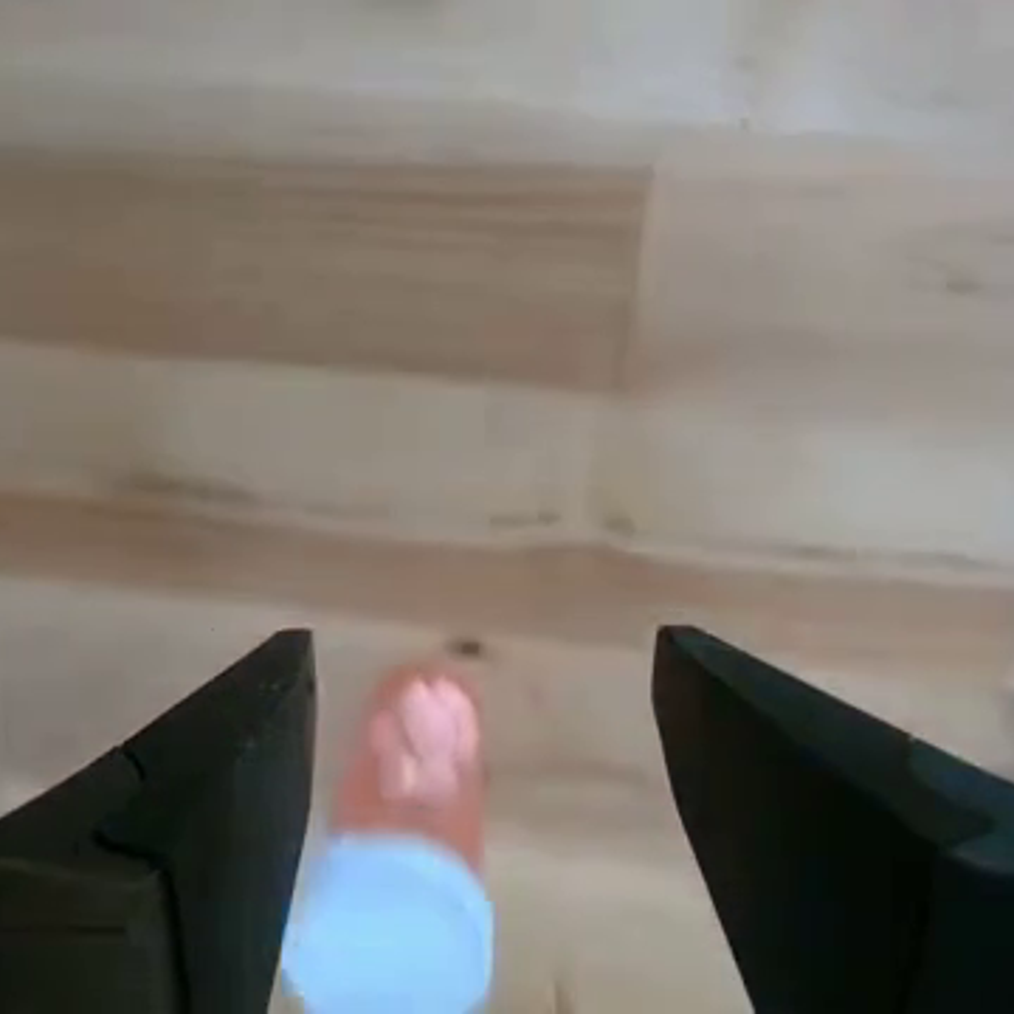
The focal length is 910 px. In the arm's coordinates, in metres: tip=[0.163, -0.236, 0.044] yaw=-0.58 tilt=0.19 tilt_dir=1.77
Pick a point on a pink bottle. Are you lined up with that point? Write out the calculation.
Pink bottle: at (401, 818)
Where the gripper would land: (514, 544)
Error right in the image ≈ -0.014 m
Error up in the image ≈ -0.027 m
Image right, in the arm's axes = (cos(yaw), sin(yaw)) = (cos(-0.58), sin(-0.58)) = (0.836, -0.548)
Image up, in the arm's axes = (-sin(yaw), cos(yaw)) = (0.548, 0.836)
Move = error right * image right + error up * image up = -0.014 * (0.836, -0.548) + (-0.027) * (0.548, 0.836) = (-0.026, -0.015) m
Target = tip + move = (0.163, -0.236) + (-0.026, -0.015) = (0.137, -0.251) m
Distance to move = sqrt((-0.026)^2 + (-0.015)^2) = 0.030 m
Lined up (within 0.02 m)? 0.030 >= 0.02, so no
